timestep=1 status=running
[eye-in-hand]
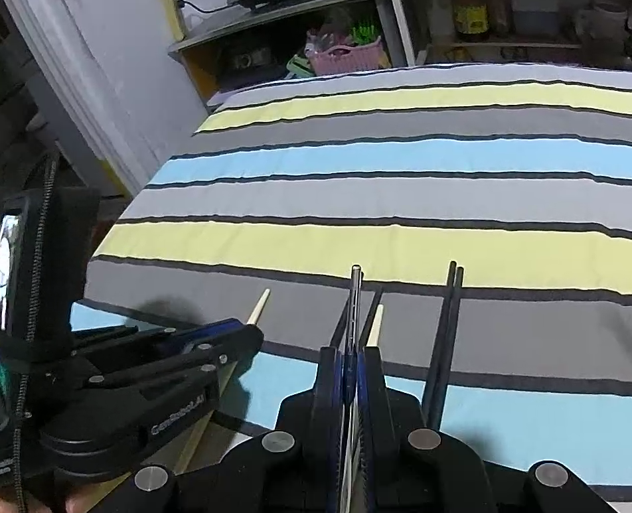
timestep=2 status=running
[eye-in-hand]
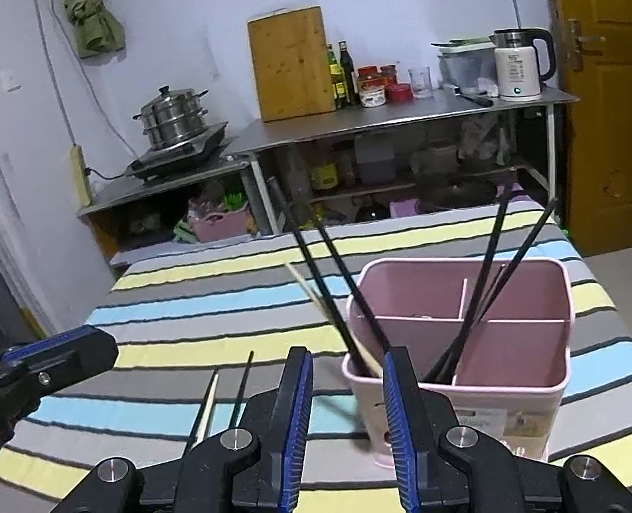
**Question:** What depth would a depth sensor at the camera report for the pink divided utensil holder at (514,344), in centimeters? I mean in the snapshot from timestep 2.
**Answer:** Close to 24.6 centimetres.

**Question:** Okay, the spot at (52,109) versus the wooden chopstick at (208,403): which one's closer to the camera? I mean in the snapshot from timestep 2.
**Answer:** Going with the wooden chopstick at (208,403).

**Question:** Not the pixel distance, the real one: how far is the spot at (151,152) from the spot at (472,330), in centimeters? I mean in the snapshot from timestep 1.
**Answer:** Looks like 125.7 centimetres.

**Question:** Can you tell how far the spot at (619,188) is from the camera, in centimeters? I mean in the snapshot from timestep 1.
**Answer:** I'd say 21.9 centimetres.

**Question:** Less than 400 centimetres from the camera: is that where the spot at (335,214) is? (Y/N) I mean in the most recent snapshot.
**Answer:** Y.

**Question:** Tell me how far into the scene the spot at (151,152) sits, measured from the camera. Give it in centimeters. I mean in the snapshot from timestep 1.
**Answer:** That's 122.5 centimetres.

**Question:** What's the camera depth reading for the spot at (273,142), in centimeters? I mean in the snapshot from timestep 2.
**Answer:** That's 127.3 centimetres.

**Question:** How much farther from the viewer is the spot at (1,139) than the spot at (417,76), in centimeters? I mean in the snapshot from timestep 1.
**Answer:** 188.1 centimetres more distance.

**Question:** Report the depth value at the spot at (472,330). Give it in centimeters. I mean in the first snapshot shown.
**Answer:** Looks like 19.9 centimetres.

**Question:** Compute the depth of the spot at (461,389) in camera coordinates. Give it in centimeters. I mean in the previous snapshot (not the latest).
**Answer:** Estimated at 18.1 centimetres.

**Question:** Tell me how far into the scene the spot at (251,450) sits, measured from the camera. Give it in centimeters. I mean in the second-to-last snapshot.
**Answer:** Close to 7.5 centimetres.

